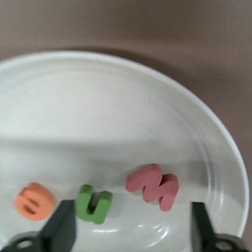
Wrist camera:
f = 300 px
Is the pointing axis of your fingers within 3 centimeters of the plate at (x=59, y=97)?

No.

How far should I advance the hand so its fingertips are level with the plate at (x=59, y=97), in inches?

0.7 inches.

